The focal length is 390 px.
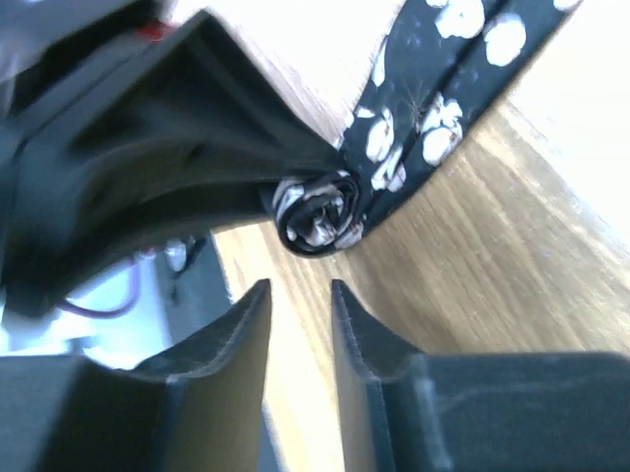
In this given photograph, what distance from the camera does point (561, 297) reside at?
11.0 centimetres

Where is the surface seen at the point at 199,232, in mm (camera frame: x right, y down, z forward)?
(-44, -1, 149)

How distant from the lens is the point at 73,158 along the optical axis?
2.99 inches

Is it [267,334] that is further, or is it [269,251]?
[269,251]

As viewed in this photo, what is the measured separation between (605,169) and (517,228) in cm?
2.7

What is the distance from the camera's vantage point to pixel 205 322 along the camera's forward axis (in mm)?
296

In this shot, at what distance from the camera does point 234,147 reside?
0.398ft

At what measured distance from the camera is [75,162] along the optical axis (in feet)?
0.249

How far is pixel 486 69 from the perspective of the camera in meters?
0.121

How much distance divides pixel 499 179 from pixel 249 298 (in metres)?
0.088

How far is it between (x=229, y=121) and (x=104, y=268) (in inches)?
2.50

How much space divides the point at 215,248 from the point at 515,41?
0.742ft

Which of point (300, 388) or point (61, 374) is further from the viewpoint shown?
point (300, 388)

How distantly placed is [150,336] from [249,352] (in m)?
0.354

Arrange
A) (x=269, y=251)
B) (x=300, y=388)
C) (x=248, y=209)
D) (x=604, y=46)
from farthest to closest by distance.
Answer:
(x=269, y=251) > (x=300, y=388) > (x=248, y=209) > (x=604, y=46)

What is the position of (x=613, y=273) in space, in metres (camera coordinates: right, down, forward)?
(0.078, 0.010, 0.101)

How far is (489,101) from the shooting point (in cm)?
12.3

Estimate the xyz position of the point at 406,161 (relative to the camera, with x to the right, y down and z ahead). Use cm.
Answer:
(3.4, -2.8, 14.4)

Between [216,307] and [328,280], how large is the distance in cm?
12.8

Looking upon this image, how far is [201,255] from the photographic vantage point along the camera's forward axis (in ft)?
1.001

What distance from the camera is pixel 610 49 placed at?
101mm

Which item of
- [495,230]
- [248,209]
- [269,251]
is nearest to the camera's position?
[495,230]

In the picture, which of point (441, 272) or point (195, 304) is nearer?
point (441, 272)
